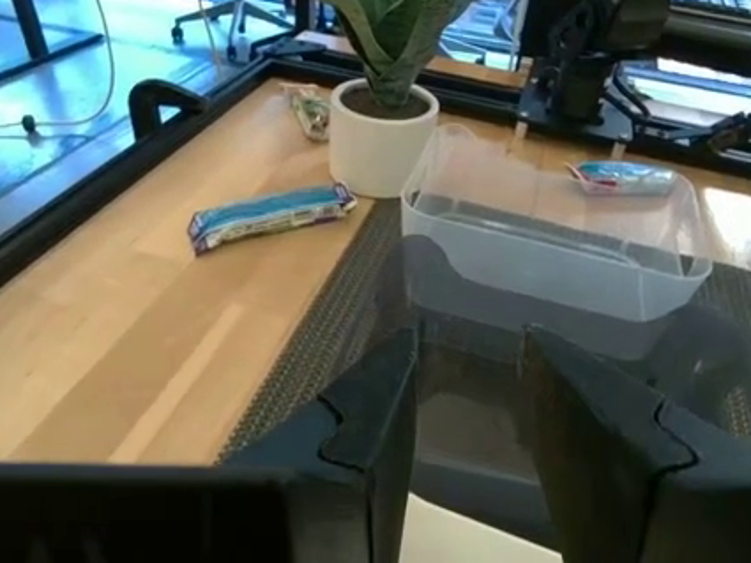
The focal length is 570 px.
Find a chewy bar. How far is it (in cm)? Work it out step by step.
Position in the image: (276, 212)
Edge pixels: (189, 236), (351, 194)
Apparent size = sqrt((351 - 189)^2 + (236 - 194)^2) = 167 px
Real size ≈ 13.6 cm
Depth = focal length * real size / apparent size = 570 * 13.6 / 167 = 46.4 cm
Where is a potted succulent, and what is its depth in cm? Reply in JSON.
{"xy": [398, 4], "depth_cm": 41.5}
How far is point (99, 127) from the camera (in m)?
2.277
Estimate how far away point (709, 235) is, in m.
0.524
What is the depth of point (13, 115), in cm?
228.3
